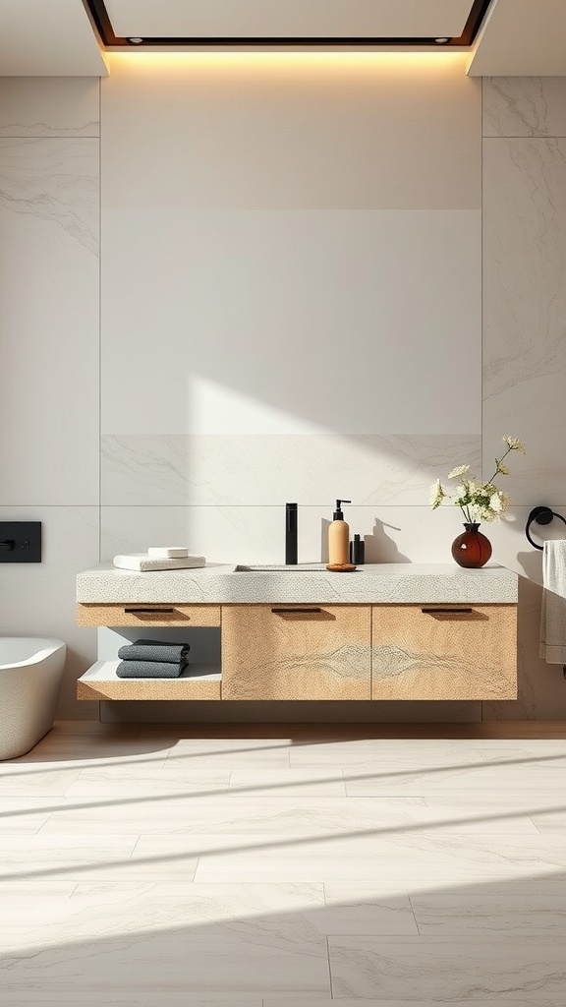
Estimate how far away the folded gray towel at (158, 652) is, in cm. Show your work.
Endpoints: (119, 648), (188, 654)
Actual size: about 25.5 cm
Size in pixels = sqrt((188 - 119)^2 + (654 - 648)^2) = 69 px
Focal length: about 920 px
Distance from the camera = focal length * actual size / size in pixels = 920 * 25.5 / 69 = 340.0 cm
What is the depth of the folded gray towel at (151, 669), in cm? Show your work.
Endpoints: (115, 669), (186, 669)
Actual size: about 25.8 cm
Size in pixels = 186 - 115 = 71 px
Distance from the camera = focal length * actual size / size in pixels = 920 * 25.8 / 71 = 334.3 cm
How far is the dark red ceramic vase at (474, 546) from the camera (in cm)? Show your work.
Endpoints: (471, 523), (471, 568)
Actual size: about 17.6 cm
Size in pixels = 568 - 523 = 45 px
Distance from the camera = focal length * actual size / size in pixels = 920 * 17.6 / 45 = 359.8 cm
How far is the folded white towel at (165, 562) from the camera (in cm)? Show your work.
Endpoints: (112, 563), (203, 556)
Actual size: about 34.5 cm
Size in pixels = sqrt((203 - 112)^2 + (563 - 556)^2) = 91 px
Distance from the camera = focal length * actual size / size in pixels = 920 * 34.5 / 91 = 348.8 cm
